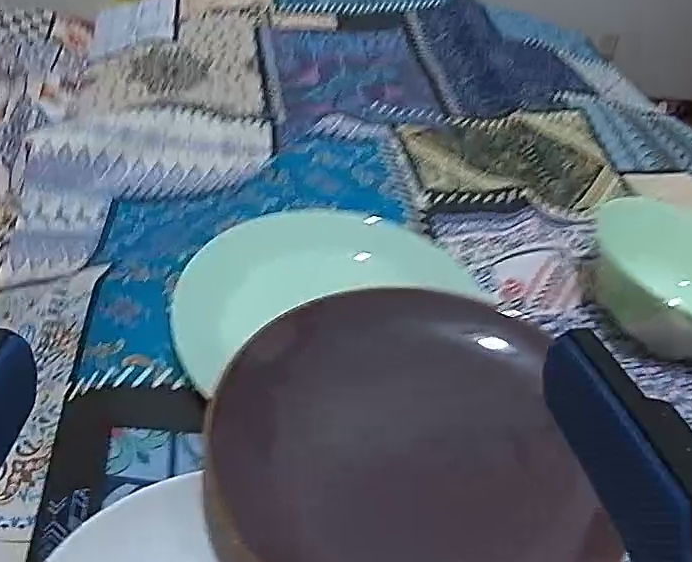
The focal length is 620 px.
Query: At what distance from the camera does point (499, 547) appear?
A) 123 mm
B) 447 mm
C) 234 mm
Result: C
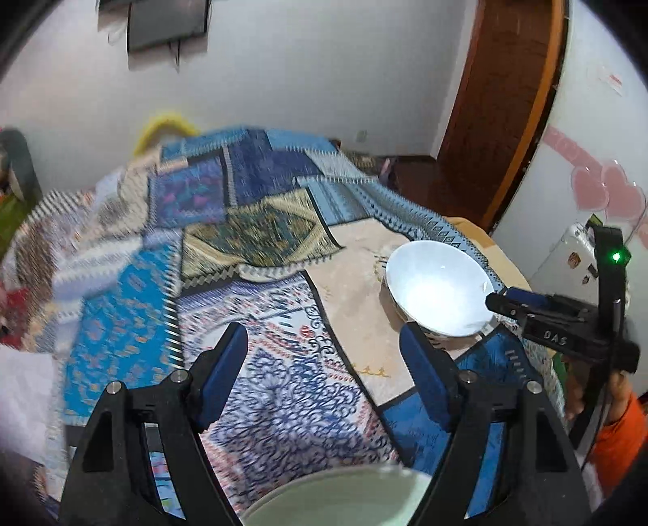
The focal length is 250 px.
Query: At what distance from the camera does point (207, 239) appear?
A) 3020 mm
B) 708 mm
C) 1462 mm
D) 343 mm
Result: D
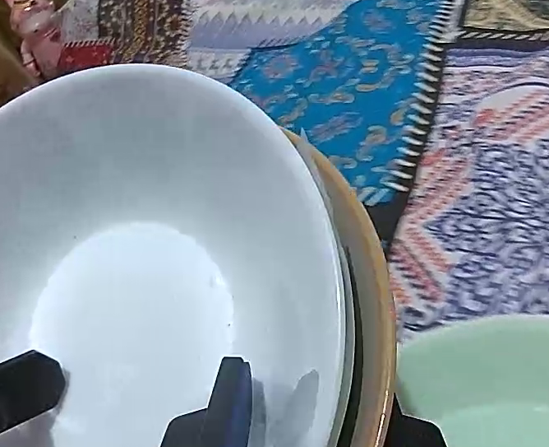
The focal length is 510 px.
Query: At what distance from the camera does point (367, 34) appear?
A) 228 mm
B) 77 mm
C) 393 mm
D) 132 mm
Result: C
